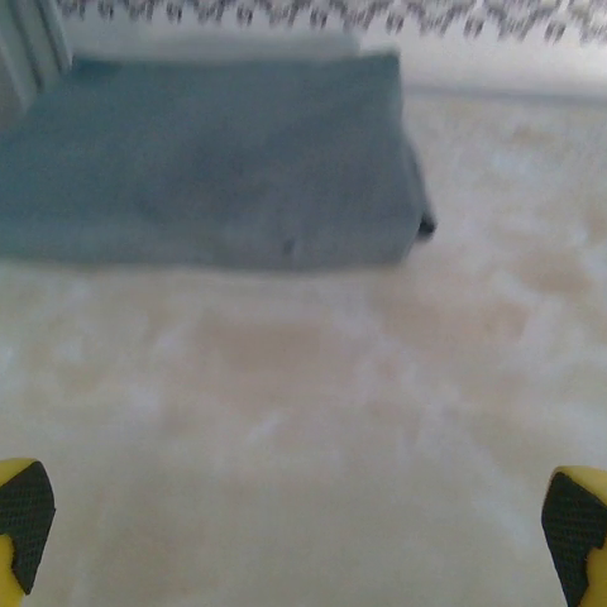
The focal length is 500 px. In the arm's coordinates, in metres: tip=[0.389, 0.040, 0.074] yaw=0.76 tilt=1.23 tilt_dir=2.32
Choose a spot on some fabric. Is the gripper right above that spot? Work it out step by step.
Fabric: at (251, 165)
Where the gripper would land: (290, 596)
Gap right in the picture ~ -0.021 m
Gap up in the picture ~ 0.174 m
Picture right, in the arm's axes = (cos(yaw), sin(yaw)) = (cos(0.76), sin(0.76)) = (0.725, 0.689)
Picture up, in the arm's axes = (-sin(yaw), cos(yaw)) = (-0.689, 0.725)
Move = gap right * picture right + gap up * picture up = -0.021 * (0.725, 0.689) + 0.174 * (-0.689, 0.725) = (-0.135, 0.112) m
Target = tip + move = (0.389, 0.040) + (-0.135, 0.112) = (0.254, 0.152) m
Length of the move = sqrt((-0.135)**2 + 0.112**2) = 0.175 m
Lined up (within 0.02 m)? 0.175 >= 0.02, so no
